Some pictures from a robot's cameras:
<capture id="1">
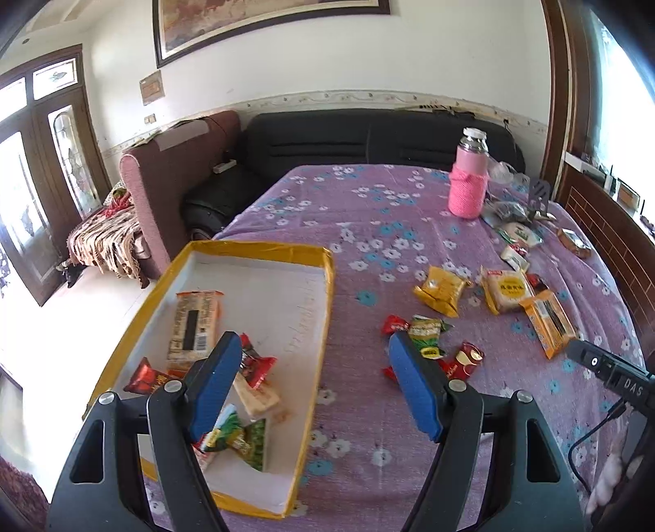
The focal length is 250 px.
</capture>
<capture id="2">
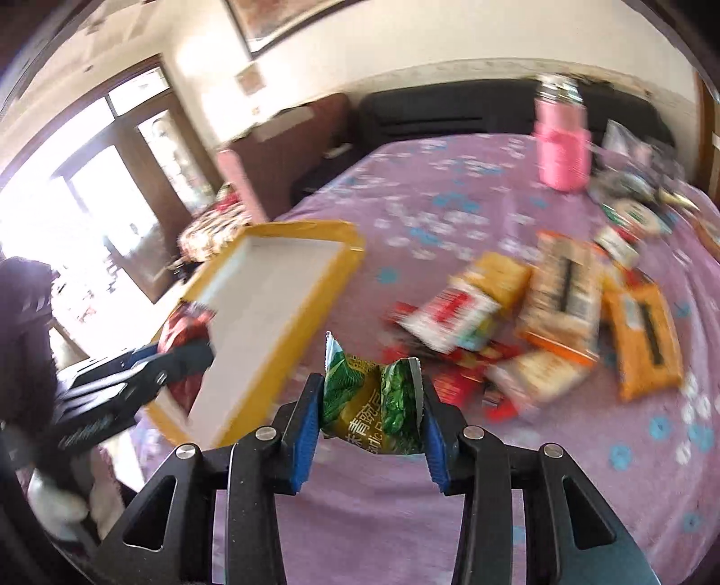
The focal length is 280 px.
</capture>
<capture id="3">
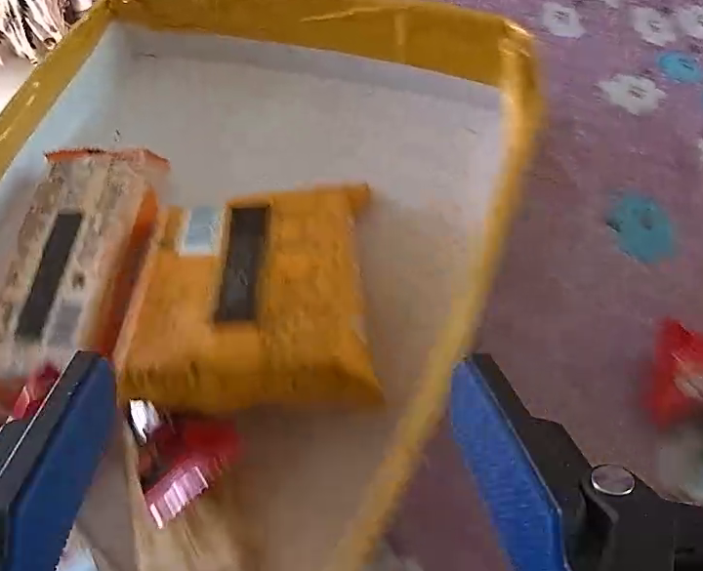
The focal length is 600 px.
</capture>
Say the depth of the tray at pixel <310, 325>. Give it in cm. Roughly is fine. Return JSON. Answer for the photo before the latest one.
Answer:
{"result_cm": 28}
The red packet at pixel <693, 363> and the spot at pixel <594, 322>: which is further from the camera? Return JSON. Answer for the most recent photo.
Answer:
{"result": "spot at pixel <594, 322>"}
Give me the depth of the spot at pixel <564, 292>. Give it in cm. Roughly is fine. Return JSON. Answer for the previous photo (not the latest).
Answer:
{"result_cm": 18}
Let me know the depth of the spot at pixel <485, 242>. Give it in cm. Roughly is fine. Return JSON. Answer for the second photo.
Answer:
{"result_cm": 30}
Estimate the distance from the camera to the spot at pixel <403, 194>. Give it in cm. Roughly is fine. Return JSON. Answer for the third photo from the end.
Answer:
{"result_cm": 55}
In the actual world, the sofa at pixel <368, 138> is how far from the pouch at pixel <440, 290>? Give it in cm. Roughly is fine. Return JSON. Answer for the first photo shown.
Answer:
{"result_cm": 134}
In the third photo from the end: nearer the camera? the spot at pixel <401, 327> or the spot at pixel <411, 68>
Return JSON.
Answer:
{"result": "spot at pixel <401, 327>"}
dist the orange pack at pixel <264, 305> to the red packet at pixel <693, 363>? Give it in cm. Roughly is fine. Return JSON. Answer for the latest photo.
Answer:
{"result_cm": 13}
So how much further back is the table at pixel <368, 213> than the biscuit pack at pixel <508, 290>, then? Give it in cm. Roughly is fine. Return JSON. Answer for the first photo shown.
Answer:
{"result_cm": 21}
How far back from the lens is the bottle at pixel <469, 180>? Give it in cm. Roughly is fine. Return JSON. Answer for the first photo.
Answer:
{"result_cm": 40}
